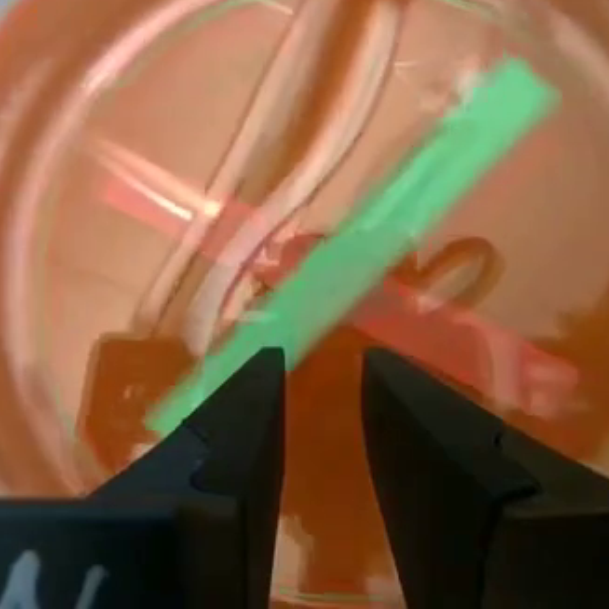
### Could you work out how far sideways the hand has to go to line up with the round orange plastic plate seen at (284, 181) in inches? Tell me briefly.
0.3 inches left.

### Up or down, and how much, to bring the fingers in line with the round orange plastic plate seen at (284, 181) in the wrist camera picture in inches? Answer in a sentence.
I'd say 1.3 inches up.

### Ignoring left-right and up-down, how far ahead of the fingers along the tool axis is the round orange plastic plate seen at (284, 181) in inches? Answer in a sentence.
That'd be 0.6 inches.

